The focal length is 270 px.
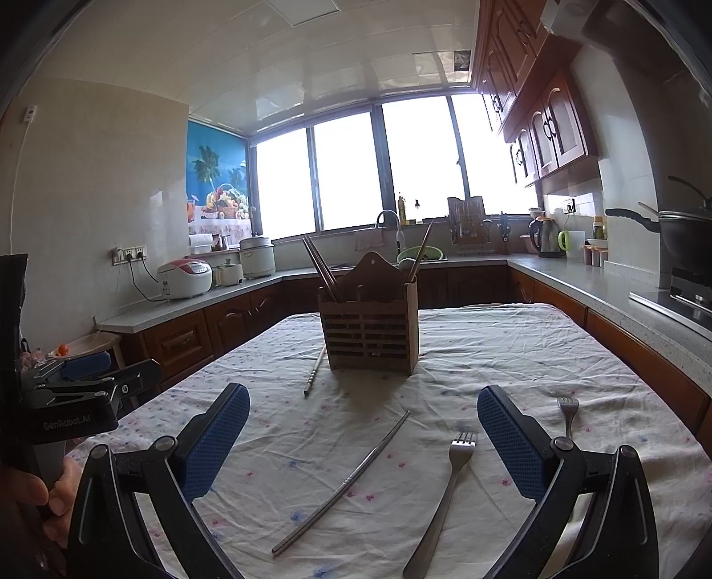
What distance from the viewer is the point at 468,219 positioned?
175.2cm

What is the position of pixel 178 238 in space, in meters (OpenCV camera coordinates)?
(-1.259, -0.461, 1.536)

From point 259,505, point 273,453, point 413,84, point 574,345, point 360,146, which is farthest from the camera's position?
point 360,146

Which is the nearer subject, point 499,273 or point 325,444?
point 325,444

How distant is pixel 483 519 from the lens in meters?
0.147

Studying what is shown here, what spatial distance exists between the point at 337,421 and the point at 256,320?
1381 mm

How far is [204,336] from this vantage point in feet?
3.807

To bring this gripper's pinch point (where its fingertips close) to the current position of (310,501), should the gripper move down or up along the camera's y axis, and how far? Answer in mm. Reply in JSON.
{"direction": "down", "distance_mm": 133}

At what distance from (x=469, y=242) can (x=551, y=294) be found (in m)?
1.074

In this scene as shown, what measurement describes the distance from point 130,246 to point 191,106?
1.268m

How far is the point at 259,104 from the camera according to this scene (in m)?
1.801

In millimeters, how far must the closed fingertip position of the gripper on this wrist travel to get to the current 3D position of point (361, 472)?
153

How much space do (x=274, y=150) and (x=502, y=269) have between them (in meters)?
2.403

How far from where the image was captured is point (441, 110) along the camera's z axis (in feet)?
6.224

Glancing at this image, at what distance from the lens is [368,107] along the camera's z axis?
2024 mm

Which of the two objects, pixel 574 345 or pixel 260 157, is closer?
pixel 574 345

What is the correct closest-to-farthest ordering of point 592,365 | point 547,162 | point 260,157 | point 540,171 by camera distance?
1. point 592,365
2. point 547,162
3. point 540,171
4. point 260,157

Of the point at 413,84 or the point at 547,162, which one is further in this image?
the point at 413,84

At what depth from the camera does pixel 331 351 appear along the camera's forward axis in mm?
456

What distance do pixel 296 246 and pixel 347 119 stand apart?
4.322ft

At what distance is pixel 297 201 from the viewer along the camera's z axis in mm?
2460

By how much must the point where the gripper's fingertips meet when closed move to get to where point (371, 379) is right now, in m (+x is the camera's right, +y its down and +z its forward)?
(0.014, 0.075, 0.280)

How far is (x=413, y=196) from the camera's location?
2162mm

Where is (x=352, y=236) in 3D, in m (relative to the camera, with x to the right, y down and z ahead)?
(-0.074, -0.567, 2.194)

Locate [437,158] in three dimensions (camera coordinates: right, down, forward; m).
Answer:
(0.640, -1.247, 2.029)

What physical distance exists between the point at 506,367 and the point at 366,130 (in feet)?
7.999

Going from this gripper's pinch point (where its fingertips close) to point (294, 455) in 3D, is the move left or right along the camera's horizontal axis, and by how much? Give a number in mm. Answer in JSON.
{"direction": "left", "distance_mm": 72}
